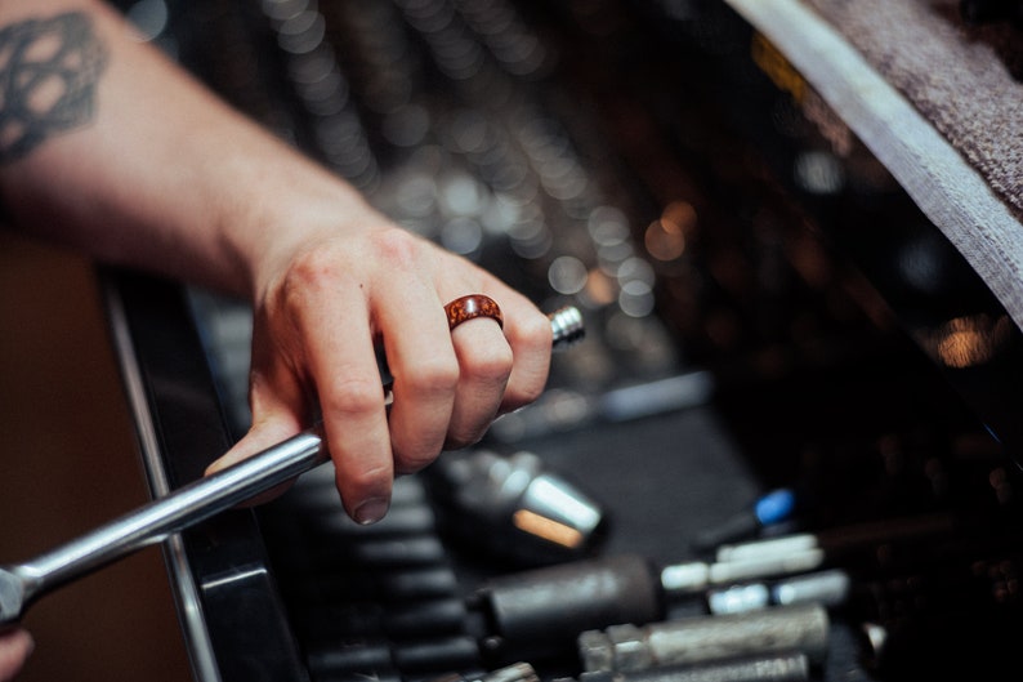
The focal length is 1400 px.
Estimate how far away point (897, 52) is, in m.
0.45
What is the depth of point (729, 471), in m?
0.52
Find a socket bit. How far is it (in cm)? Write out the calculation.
Location: (709, 638)
Edges: (580, 651), (827, 628)
Apparent size = √((827 − 580)² + (651 − 628)²) = 248 px
Actual size ≈ 7.5 cm
Depth = focal length × actual size / apparent size = 1400 × 7.5 / 248 = 42.3 cm
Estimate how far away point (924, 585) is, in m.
0.45
